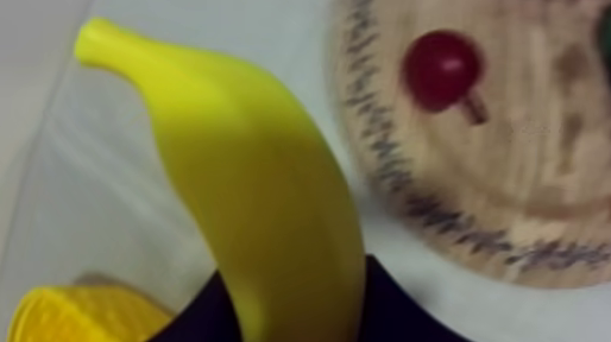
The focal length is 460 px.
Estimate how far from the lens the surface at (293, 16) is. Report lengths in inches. I'd estimate 13.7 in.
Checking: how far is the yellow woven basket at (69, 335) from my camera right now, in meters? Around 0.393 m.
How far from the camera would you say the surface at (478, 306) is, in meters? About 0.320 m.
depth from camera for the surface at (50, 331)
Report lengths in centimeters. Depth: 36.7 cm.
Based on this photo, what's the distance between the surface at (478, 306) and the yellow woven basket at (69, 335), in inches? Around 14.9 in.
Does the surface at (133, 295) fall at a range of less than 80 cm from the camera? Yes
